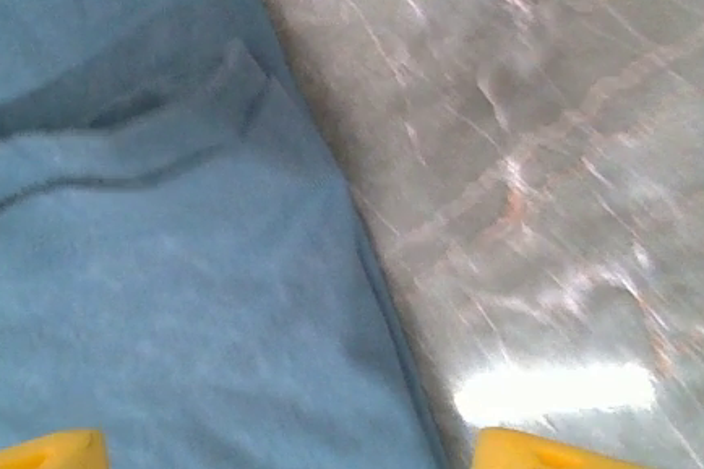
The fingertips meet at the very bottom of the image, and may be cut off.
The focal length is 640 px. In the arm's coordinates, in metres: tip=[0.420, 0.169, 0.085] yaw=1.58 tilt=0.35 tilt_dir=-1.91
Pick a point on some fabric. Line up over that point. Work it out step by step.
Fabric: pixel (98, 229)
Going straight down, the gripper lands at: (378, 283)
Error right in the picture ≈ -0.072 m
Error up in the picture ≈ 0.009 m
Picture right, in the arm's axes = (cos(yaw), sin(yaw)) = (cos(1.58), sin(1.58)) = (-0.009, 1.000)
Picture up, in the arm's axes = (-sin(yaw), cos(yaw)) = (-1.000, -0.009)
Move = error right * picture right + error up * picture up = -0.072 * (-0.009, 1.000) + 0.009 * (-1.000, -0.009) = (-0.008, -0.072) m
Goal = tip + move = (0.420, 0.169) + (-0.008, -0.072) = (0.412, 0.097) m
Length of the move = sqrt((-0.008)^2 + (-0.072)^2) = 0.072 m
Already lined up (within 0.02 m)? 0.072 >= 0.02, so no
